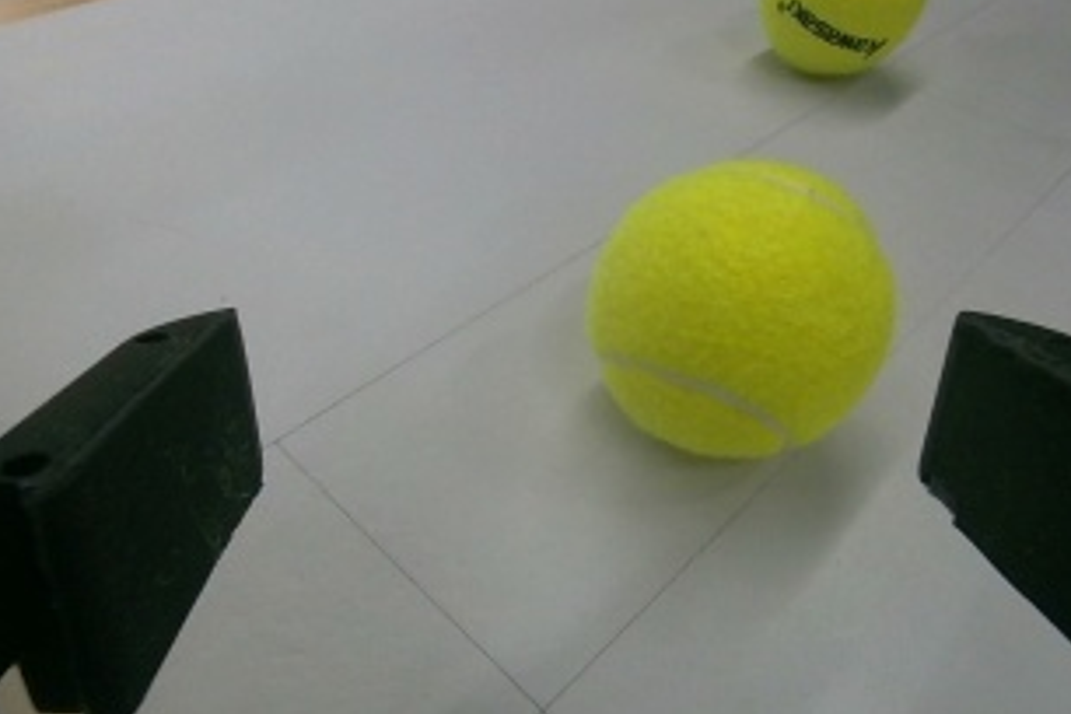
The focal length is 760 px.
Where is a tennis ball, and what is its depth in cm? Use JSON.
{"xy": [740, 288], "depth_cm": 14.3}
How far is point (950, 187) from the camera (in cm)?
27.6
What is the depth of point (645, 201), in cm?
16.4
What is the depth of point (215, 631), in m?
0.151
